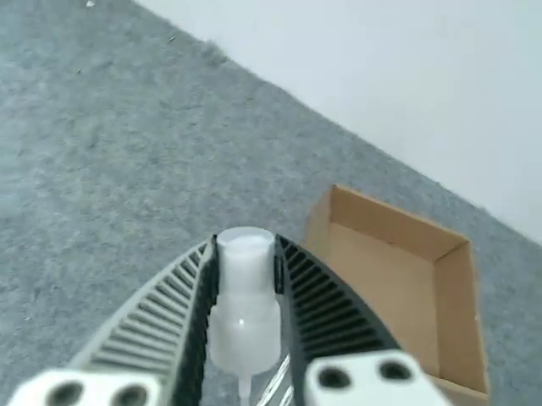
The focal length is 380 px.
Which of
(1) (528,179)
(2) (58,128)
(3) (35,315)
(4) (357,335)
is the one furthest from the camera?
(1) (528,179)

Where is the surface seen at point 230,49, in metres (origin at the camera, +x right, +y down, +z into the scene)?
(-0.051, -0.201, 0.493)

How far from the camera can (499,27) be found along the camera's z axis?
1.191 feet

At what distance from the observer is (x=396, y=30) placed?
1.326 feet

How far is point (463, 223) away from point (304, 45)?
292mm

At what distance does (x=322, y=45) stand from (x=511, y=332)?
14.97 inches

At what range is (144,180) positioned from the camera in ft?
1.145

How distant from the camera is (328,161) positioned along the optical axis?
44.6cm

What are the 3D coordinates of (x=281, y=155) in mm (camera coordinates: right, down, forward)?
(13, -56, 426)

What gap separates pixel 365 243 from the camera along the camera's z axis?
1.314 feet

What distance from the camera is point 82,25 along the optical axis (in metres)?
0.426

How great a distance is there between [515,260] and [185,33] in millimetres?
497

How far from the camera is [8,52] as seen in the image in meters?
0.373

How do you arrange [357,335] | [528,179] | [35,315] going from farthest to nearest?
[528,179] > [35,315] > [357,335]

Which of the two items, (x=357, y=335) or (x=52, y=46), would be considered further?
(x=52, y=46)

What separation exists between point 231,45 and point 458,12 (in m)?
0.264

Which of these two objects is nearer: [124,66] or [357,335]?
[357,335]

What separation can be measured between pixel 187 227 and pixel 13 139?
0.540ft

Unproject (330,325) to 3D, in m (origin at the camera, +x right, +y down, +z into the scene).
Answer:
(0.015, 0.029, 0.093)

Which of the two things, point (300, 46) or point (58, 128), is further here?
point (300, 46)

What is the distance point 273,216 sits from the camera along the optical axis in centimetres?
37.7

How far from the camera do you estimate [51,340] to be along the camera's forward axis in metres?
0.259

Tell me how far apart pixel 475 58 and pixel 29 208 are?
0.434 meters
